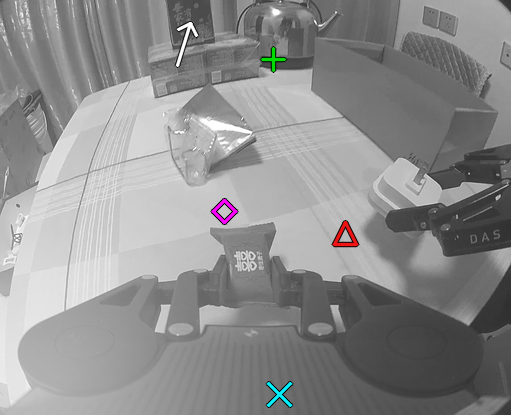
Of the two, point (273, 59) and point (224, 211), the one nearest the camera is point (224, 211).
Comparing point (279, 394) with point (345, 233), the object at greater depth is point (345, 233).
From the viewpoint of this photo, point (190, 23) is 42 centimeters away.
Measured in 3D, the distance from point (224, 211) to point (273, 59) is 50 centimeters.
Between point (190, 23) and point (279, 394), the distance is 61 centimeters.
